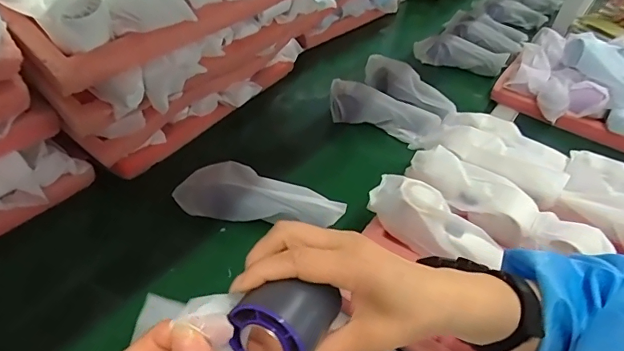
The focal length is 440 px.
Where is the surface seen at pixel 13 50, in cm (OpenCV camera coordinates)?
(-27.3, -11.4, 40.7)

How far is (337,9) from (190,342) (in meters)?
0.879

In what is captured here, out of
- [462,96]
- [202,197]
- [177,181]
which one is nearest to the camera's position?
[202,197]

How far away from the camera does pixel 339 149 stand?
79.5 cm

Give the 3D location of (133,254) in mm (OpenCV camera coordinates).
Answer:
(-290, 129, 722)

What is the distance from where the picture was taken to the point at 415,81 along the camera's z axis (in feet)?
2.661

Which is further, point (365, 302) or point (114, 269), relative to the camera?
point (114, 269)

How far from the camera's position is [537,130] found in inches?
33.32

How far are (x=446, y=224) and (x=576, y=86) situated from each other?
0.491 m

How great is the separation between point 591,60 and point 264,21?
0.604 meters

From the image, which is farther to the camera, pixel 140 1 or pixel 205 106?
pixel 205 106

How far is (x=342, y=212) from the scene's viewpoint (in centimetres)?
52.6

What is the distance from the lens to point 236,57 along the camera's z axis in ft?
2.196

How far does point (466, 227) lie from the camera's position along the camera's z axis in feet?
1.675

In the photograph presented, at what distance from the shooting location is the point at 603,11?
135.4cm

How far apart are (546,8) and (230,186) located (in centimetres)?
129.1

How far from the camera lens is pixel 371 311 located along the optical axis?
27.0 centimetres

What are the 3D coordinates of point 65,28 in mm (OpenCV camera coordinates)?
(-235, -141, 424)

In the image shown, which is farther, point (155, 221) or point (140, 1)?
point (155, 221)

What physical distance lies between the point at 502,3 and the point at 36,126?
46.36 inches

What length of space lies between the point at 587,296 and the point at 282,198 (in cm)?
31.3

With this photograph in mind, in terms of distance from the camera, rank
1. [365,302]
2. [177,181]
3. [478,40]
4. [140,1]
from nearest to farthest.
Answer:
[365,302]
[140,1]
[177,181]
[478,40]

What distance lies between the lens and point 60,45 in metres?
0.446
